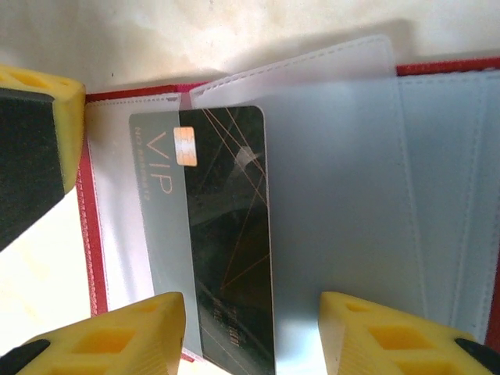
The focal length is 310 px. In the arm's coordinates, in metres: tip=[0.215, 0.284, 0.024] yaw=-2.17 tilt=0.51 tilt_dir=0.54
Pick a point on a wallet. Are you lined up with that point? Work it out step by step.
Wallet: pixel (87, 234)
Where the gripper would land: (254, 303)
Error right in the image ≈ -0.089 m
Error up in the image ≈ 0.003 m
Image right, in the arm's axes = (cos(yaw), sin(yaw)) = (cos(-2.17), sin(-2.17)) = (-0.564, -0.826)
Image up, in the arm's axes = (-sin(yaw), cos(yaw)) = (0.826, -0.564)
Move = error right × image right + error up × image up = -0.089 × (-0.564, -0.826) + 0.003 × (0.826, -0.564) = (0.053, 0.072) m
Target = tip + move = (0.215, 0.284) + (0.053, 0.072) = (0.268, 0.356) m
Length of the move = √(0.053² + 0.072²) = 0.089 m
Lined up (within 0.02 m)? 0.089 ≥ 0.02, so no
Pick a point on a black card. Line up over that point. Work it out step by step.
Black card: pixel (226, 234)
Where the gripper would land: (254, 303)
Error right in the image ≈ -0.010 m
Error up in the image ≈ 0.021 m
Image right, in the arm's axes = (cos(yaw), sin(yaw)) = (cos(-2.17), sin(-2.17)) = (-0.564, -0.826)
Image up, in the arm's axes = (-sin(yaw), cos(yaw)) = (0.826, -0.564)
Move = error right × image right + error up × image up = -0.010 × (-0.564, -0.826) + 0.021 × (0.826, -0.564) = (0.023, -0.004) m
Target = tip + move = (0.215, 0.284) + (0.023, -0.004) = (0.238, 0.280) m
Length of the move = √(0.023² + (-0.004)²) = 0.023 m
Already lined up (within 0.02 m)? 0.023 ≥ 0.02, so no
